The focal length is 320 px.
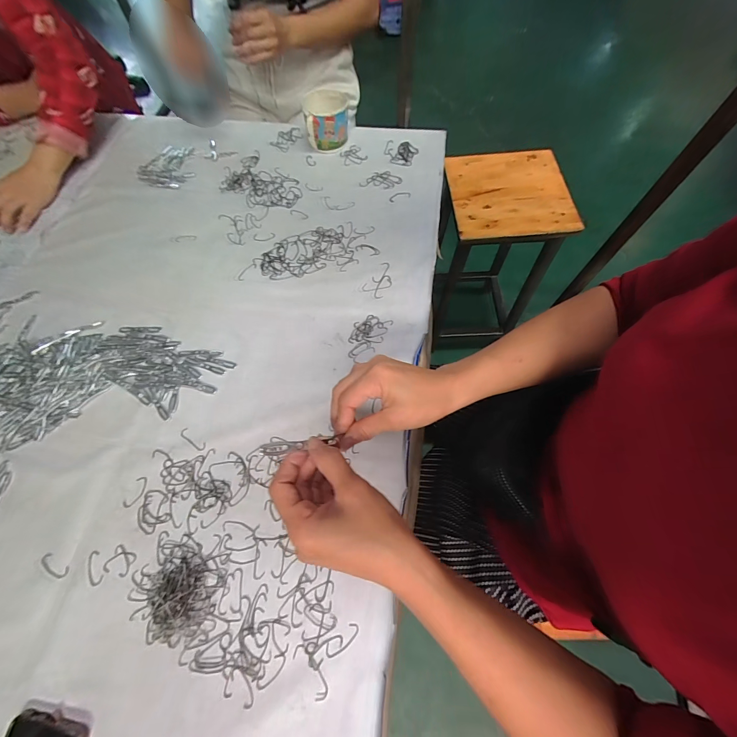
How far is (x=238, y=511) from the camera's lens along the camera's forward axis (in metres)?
0.41

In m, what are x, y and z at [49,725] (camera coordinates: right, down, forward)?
(-0.330, 0.370, 0.332)

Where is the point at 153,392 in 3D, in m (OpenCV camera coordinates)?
(-0.317, 0.036, 0.474)

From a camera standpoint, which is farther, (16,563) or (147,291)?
(147,291)

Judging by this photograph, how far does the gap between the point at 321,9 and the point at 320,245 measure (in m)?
0.60

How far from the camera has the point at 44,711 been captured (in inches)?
13.28

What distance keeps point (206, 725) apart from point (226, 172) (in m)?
0.85

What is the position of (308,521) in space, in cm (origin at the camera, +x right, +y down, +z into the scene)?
(-4.0, 10.1, 21.4)

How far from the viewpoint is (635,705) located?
22.7cm

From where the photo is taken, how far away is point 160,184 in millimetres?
662

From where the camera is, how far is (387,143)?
688 mm

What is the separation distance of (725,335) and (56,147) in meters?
1.02

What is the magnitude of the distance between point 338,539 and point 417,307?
380 mm

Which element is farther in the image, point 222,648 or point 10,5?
point 10,5

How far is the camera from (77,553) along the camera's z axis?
0.40 meters

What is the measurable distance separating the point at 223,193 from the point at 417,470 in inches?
25.12

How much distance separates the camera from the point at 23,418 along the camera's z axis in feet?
1.52

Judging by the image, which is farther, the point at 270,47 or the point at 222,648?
the point at 270,47

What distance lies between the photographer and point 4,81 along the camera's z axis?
0.72 metres

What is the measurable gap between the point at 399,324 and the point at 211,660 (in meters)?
0.47

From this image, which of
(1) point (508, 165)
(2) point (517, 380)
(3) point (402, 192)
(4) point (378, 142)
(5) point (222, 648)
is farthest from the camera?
(1) point (508, 165)

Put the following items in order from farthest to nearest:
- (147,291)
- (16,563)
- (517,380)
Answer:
(147,291) → (16,563) → (517,380)

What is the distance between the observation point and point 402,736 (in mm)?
899
